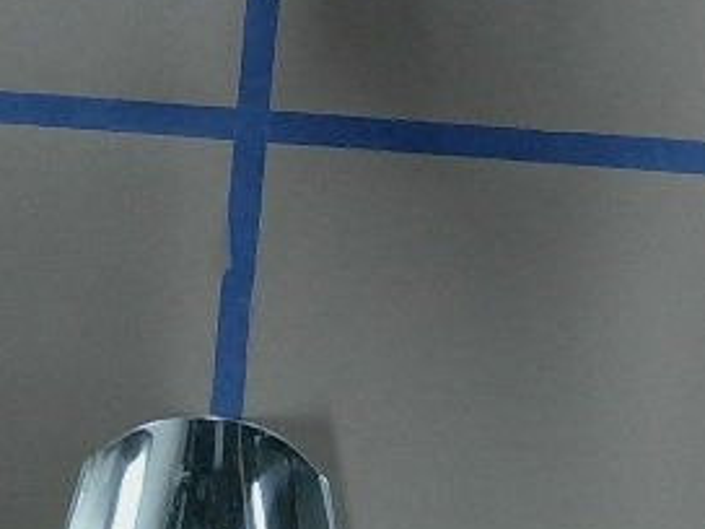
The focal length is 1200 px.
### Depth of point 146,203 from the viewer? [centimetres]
around 36.2 cm

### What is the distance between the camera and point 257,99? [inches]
around 14.4 in

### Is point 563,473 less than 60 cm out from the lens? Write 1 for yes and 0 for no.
1

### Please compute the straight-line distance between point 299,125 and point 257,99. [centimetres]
around 1.5 cm

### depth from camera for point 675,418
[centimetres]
around 36.5 cm

